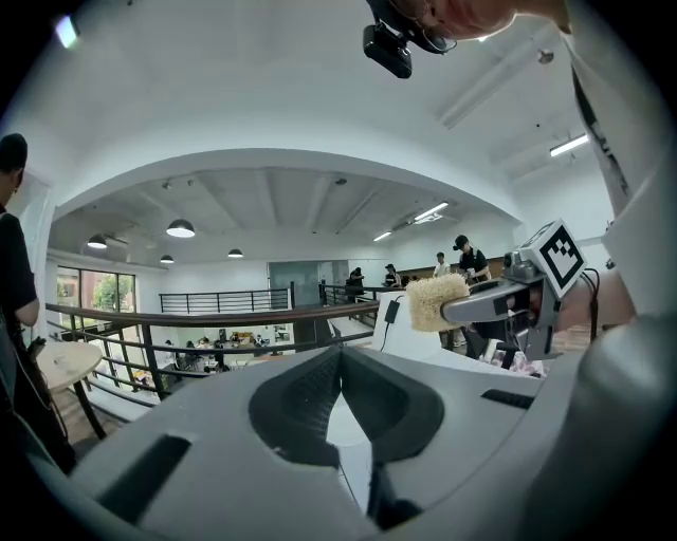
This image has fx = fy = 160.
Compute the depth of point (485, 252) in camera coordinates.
Approximately 3760 millimeters
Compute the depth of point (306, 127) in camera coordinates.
Approximately 1085 millimeters
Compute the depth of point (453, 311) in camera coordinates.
Approximately 150 millimeters
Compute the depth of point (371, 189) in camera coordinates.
Approximately 4110 millimeters
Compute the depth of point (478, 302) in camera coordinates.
Approximately 131 millimeters
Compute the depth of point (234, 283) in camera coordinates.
Approximately 6087 millimeters
